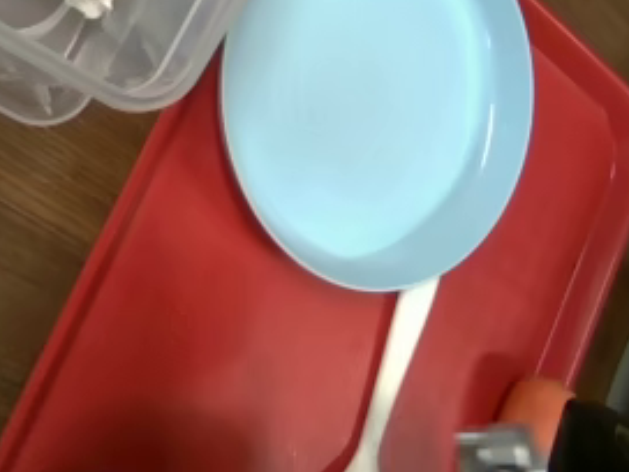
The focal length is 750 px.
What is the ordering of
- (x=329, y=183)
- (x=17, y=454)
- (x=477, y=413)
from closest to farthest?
(x=17, y=454) → (x=329, y=183) → (x=477, y=413)

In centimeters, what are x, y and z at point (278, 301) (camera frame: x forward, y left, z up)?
(35.4, 1.8, -3.0)

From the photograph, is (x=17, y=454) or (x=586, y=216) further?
(x=586, y=216)

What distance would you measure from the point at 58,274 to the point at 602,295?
1.054ft

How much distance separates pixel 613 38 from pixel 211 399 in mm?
328

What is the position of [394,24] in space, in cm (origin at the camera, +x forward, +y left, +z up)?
(36.9, -3.8, 10.3)

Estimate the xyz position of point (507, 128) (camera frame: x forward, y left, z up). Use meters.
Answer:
(0.402, -0.097, 0.056)

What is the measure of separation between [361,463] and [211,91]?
0.651 ft

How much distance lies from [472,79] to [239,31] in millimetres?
138

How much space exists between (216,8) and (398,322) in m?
0.223

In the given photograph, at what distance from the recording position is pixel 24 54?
0.182 m

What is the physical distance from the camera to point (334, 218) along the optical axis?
1.191 ft

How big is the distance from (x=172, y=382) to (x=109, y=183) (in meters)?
0.092

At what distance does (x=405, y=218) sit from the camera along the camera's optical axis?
0.388 meters

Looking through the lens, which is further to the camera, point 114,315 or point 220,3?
point 114,315

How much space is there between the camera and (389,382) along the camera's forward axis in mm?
393

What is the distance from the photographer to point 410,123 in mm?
383

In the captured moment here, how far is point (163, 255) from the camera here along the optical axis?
0.317 metres

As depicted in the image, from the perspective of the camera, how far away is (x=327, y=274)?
0.352 metres

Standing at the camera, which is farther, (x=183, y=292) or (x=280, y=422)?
(x=280, y=422)

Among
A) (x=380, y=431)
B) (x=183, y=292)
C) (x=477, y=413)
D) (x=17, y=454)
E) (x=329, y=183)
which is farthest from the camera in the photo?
(x=477, y=413)

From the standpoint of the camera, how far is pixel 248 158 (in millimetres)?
331

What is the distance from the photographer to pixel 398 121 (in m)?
0.378
